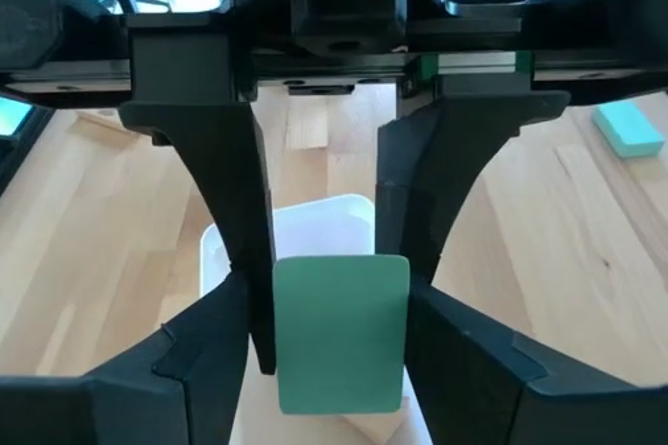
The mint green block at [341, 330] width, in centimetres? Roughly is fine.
3
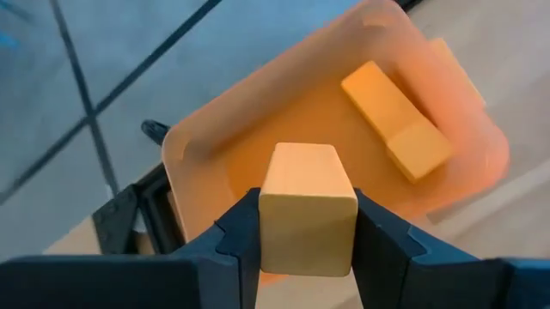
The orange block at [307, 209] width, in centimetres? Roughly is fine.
3
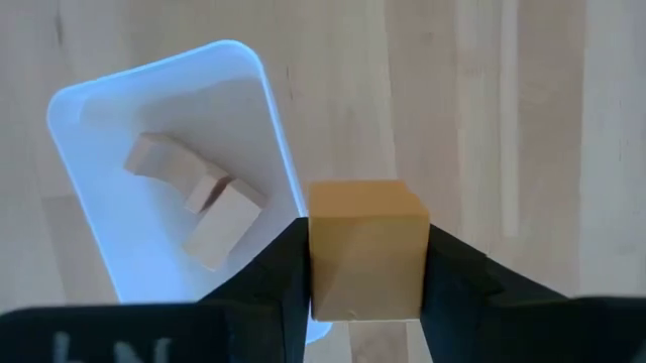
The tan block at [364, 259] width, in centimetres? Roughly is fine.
3
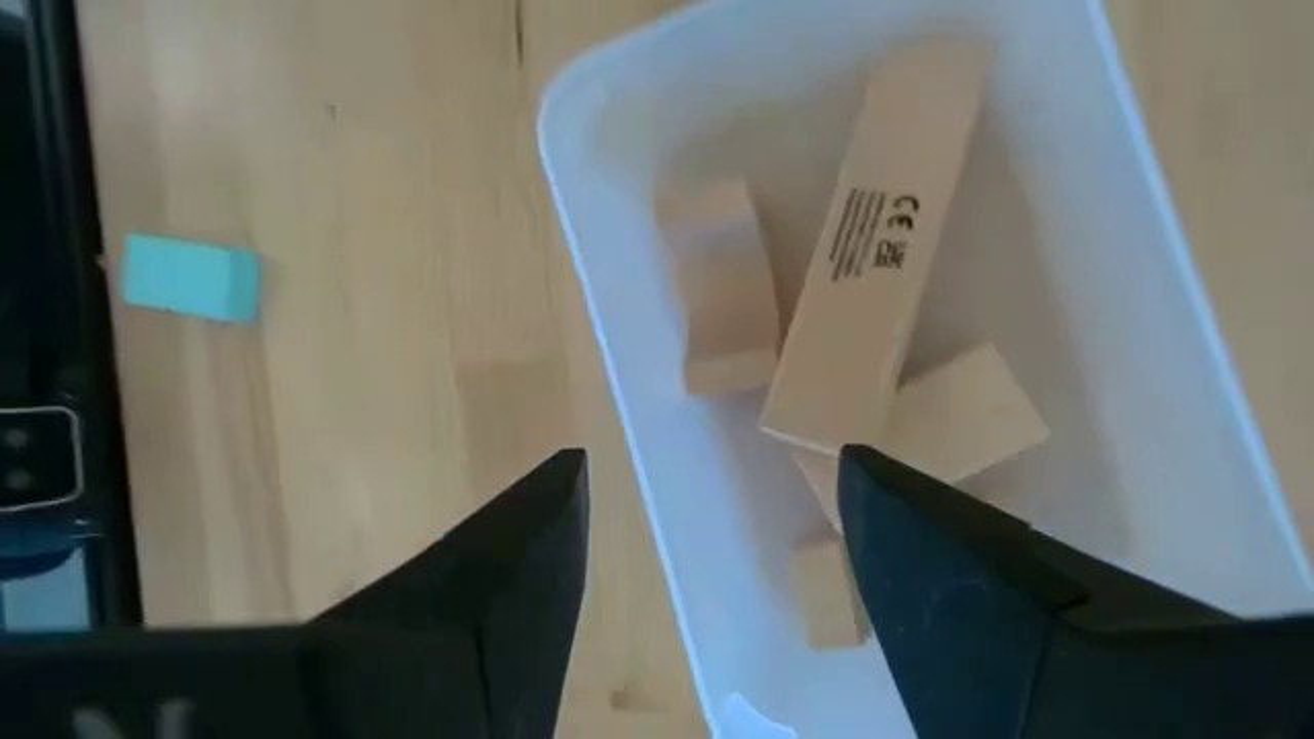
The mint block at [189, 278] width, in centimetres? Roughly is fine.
3
